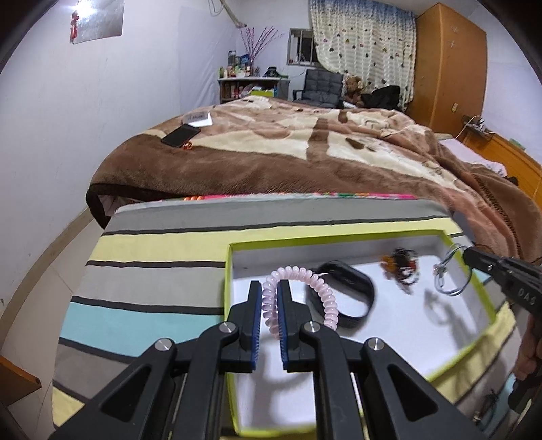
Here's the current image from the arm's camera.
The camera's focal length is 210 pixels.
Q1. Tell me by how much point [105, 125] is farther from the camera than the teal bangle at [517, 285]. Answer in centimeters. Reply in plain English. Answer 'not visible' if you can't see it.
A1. not visible

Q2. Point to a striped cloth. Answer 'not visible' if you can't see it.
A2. [152, 278]

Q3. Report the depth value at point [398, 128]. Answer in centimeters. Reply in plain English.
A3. Close to 94 cm.

